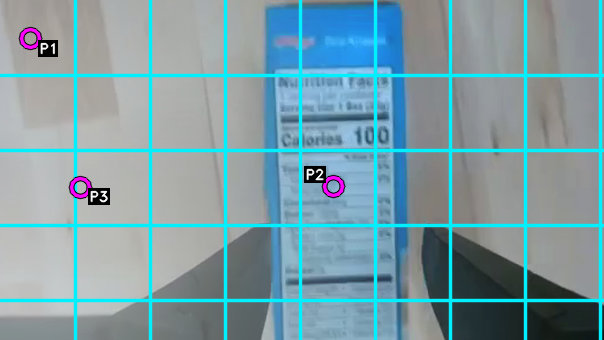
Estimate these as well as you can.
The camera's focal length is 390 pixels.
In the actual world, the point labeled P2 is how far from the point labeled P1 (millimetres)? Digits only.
173

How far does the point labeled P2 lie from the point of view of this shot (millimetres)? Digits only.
124

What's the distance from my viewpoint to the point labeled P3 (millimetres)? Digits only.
193

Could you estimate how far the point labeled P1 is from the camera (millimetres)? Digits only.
191

